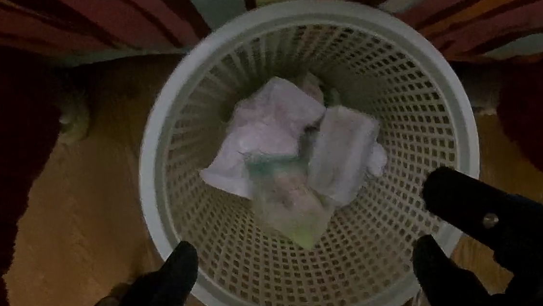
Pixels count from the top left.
the green packet at column 286, row 205 - width: 0.078 m
